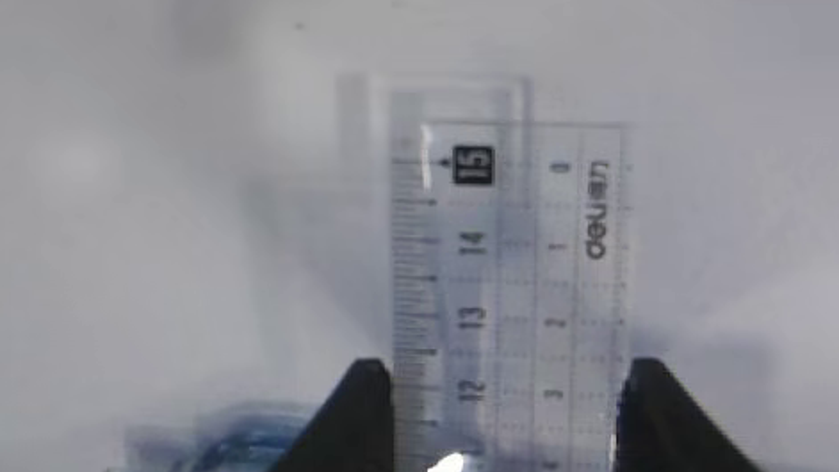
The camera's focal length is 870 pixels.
Prompt: 1.5 inches forward along the gripper axis — would that still leave it short of the ruler located at (506, 216)?
A: No B: Yes
Response: A: No

Prompt: What is the depth gap between the gripper fingertips and the blue pen located at (221, 458), along the approach direction only?
Response: 0.6 inches

Prompt: As the gripper's camera sees it, which way, up or down, to aim at the blue pen located at (221, 458)?
A: up B: down
Response: B: down

Prompt: I need to line up with the blue pen located at (221, 458). How far sideways?
A: right: 1.8 inches B: left: 1.8 inches
Response: B: left: 1.8 inches

